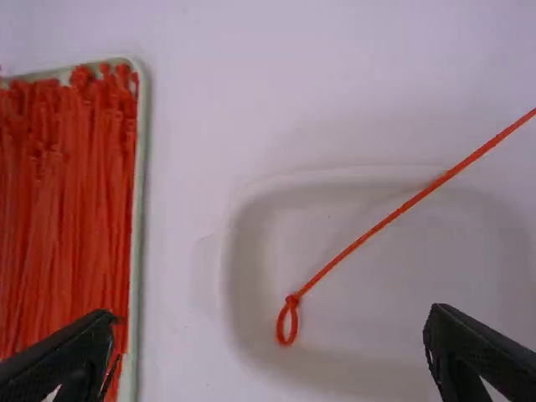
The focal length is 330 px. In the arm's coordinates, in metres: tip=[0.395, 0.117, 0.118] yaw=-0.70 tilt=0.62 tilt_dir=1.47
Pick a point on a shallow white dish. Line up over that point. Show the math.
Shallow white dish: pixel (450, 250)
Spot straight below the gripper: (351, 263)
Gap right in the image ≈ 0.064 m
Gap up in the image ≈ 0.009 m
Image right, in the arm's axes = (cos(yaw), sin(yaw)) = (cos(-0.70), sin(-0.70)) = (0.765, -0.644)
Image up, in the arm's axes = (-sin(yaw), cos(yaw)) = (0.644, 0.765)
Move = gap right · image right + gap up · image up = 0.064 · (0.765, -0.644) + 0.009 · (0.644, 0.765) = (0.055, -0.034) m
Target = tip + move = (0.395, 0.117) + (0.055, -0.034) = (0.450, 0.083) m
Distance to move = √(0.055² + (-0.034)²) = 0.065 m
Lined up before moving (within 0.02 m)? 0.065 ≥ 0.02, so no
